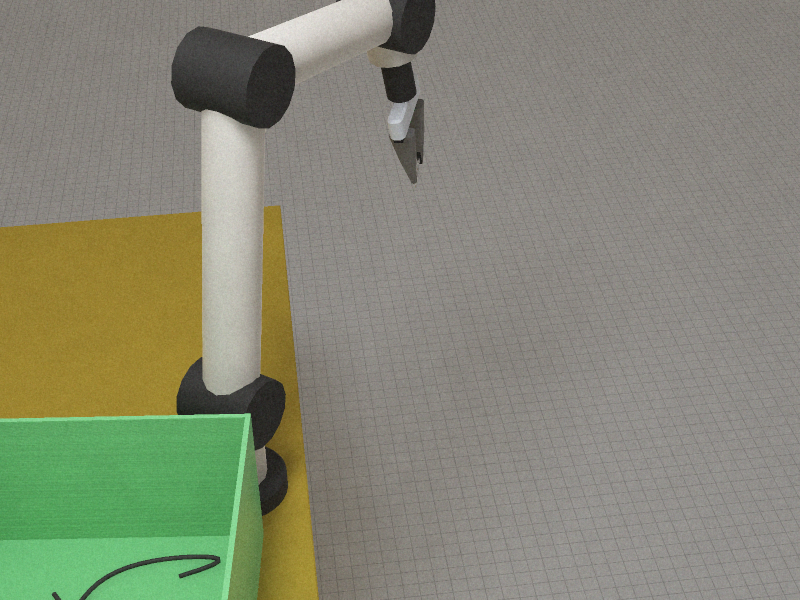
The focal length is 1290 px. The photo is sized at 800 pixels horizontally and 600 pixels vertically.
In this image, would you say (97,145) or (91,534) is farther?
(97,145)

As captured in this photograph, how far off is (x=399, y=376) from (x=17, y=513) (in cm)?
161.2

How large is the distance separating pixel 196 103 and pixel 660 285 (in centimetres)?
227.3

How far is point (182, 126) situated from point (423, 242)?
1101 millimetres

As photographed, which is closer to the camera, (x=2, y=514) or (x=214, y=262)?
(x=214, y=262)

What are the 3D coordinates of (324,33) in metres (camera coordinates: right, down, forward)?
(-0.098, -0.347, 1.682)

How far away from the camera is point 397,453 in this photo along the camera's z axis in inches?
120.49

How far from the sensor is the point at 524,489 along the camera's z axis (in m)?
2.955

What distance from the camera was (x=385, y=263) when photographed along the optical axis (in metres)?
3.714

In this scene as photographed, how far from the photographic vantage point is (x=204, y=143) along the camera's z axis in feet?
5.211

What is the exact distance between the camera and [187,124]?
4.423 m

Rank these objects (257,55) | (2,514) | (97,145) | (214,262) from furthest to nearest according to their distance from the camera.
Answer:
(97,145)
(2,514)
(214,262)
(257,55)

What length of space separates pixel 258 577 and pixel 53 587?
0.902 feet

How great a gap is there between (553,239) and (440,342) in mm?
600

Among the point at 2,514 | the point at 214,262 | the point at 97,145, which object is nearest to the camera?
the point at 214,262

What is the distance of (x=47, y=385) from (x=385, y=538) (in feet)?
3.288

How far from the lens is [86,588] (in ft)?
5.675

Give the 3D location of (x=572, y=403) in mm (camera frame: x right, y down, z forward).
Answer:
(427, 256, 3199)

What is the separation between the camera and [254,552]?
1.695 metres

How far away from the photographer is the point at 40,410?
2035 millimetres

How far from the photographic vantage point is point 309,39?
1.651 m

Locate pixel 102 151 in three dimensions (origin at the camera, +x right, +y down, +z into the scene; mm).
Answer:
(-986, -492, 4278)
